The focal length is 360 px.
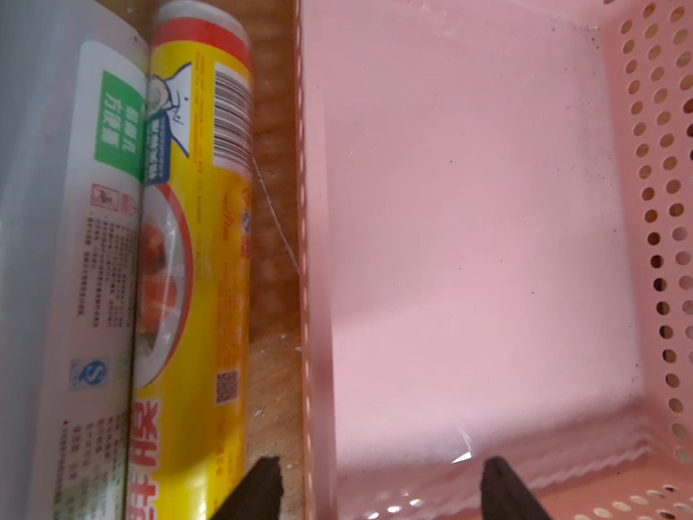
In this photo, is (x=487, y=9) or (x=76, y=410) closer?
(x=76, y=410)

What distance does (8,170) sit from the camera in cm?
12.1

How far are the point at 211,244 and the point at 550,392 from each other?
211 millimetres

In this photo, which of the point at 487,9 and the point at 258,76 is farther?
the point at 487,9

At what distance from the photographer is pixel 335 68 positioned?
0.201 m

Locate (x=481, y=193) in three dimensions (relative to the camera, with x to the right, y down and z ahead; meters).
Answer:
(0.085, -0.039, 0.218)

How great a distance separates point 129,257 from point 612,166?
308 millimetres

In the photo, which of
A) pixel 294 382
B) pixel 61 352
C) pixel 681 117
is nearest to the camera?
pixel 61 352

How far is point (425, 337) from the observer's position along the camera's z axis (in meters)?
0.197

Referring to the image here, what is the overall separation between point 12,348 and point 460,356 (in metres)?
0.188

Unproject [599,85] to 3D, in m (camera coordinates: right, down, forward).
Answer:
(0.193, -0.124, 0.261)

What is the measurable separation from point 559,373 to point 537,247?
7.7cm

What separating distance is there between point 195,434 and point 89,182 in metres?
0.087

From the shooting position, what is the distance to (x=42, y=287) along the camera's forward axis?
0.117 metres

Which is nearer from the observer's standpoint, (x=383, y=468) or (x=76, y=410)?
(x=76, y=410)

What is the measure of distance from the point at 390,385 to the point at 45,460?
13.6cm

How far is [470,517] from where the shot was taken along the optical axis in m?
0.190

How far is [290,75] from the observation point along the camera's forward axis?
19.7 centimetres

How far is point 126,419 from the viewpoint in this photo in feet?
0.448

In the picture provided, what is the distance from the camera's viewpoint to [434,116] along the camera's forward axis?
215mm

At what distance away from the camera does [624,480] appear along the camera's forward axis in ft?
0.707

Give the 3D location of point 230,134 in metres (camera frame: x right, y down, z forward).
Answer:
(-0.046, -0.047, 0.150)

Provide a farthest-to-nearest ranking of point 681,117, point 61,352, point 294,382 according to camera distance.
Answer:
point 681,117
point 294,382
point 61,352
